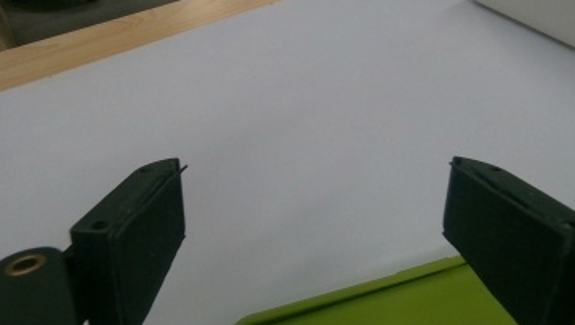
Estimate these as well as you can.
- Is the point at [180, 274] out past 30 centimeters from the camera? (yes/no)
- No.
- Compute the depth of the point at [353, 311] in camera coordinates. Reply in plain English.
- The point at [353, 311] is at a depth of 15.8 centimeters.
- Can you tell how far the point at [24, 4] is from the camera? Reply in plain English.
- The camera is separated from the point at [24, 4] by 147.3 centimeters.
